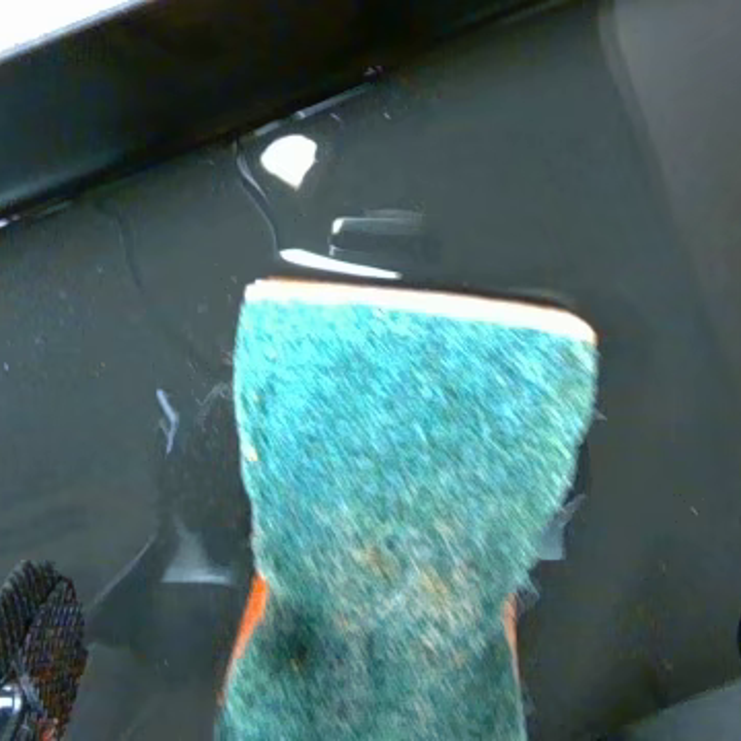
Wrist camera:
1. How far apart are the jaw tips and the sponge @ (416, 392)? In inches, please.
Looks like 1.2 inches.
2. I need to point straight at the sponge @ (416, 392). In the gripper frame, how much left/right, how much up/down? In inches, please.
Go 0.1 inches right and 1.0 inches up.
